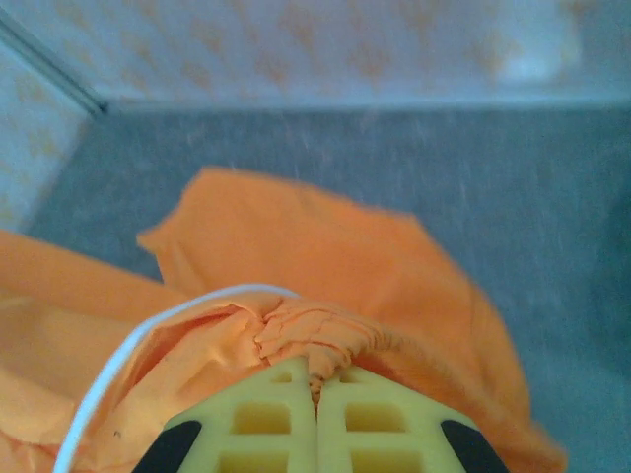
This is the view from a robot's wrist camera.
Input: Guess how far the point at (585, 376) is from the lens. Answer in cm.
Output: approximately 29.4 centimetres
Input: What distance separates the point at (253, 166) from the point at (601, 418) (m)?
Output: approximately 0.441 metres
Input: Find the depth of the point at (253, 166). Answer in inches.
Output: approximately 20.4 inches
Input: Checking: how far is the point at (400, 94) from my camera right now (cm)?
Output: approximately 48.7 centimetres
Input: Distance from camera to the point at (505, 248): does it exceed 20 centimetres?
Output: yes
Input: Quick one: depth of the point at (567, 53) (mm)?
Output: approximately 390 millimetres
